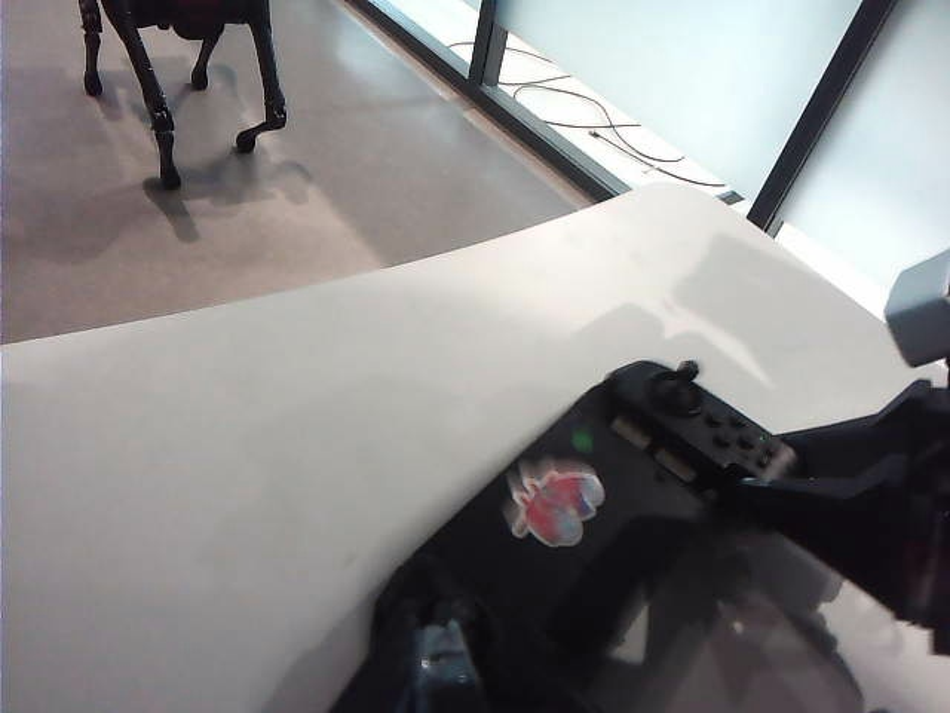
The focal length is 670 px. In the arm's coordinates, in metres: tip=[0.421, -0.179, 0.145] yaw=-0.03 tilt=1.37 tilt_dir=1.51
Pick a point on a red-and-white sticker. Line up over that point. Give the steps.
Red-and-white sticker: at (552, 499)
Going straight down, the gripper lands: below the picture
Offset right in the picture: about 0.060 m
Offset up in the picture: about 0.148 m
Picture right, in the arm's axes = (cos(yaw), sin(yaw)) = (cos(-0.03), sin(-0.03)) = (1.000, -0.030)
Picture up, in the arm's axes = (-sin(yaw), cos(yaw)) = (0.030, 1.000)
Move = offset right * picture right + offset up * picture up = 0.060 * (1.000, -0.030) + 0.148 * (0.030, 1.000) = (0.064, 0.146) m
Goal = tip + move = (0.421, -0.179) + (0.064, 0.146) = (0.485, -0.033) m
Length of the move = sqrt(0.064^2 + 0.146^2) = 0.159 m
Lined up before moving (within 0.02 m)? 0.159 >= 0.02, so no
